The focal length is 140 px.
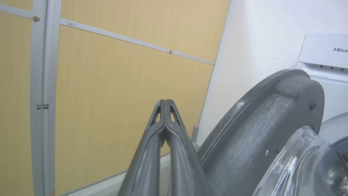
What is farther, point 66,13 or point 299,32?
point 299,32

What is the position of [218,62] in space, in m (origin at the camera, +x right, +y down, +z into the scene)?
(0.342, -0.277, 1.123)

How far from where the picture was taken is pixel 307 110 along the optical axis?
0.213 metres

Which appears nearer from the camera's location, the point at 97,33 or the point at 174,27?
the point at 97,33

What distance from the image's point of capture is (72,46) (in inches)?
17.70

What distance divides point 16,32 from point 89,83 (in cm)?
24.7

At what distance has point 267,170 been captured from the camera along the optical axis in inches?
7.24

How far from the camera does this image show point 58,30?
40.9cm

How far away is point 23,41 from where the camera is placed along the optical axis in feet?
1.189

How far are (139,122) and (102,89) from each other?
284 millimetres

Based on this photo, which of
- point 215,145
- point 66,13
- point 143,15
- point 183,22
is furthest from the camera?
point 183,22

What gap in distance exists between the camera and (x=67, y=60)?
1.486ft

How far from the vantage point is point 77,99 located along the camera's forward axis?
514mm

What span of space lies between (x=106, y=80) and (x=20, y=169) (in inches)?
16.62

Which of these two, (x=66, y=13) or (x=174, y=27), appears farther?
(x=174, y=27)

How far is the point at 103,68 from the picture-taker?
1.799 ft

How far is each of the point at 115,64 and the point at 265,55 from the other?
899 mm

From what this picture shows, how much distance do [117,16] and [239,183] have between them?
2.009ft

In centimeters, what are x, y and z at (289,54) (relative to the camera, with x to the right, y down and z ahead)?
(67.9, -25.7, 84.0)

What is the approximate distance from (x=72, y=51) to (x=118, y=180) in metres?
0.683

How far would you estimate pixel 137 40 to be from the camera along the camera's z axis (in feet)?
2.001

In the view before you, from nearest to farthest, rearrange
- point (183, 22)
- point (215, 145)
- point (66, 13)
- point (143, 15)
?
1. point (215, 145)
2. point (66, 13)
3. point (143, 15)
4. point (183, 22)

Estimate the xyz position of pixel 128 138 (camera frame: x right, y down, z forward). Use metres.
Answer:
(-0.238, 0.216, 0.755)
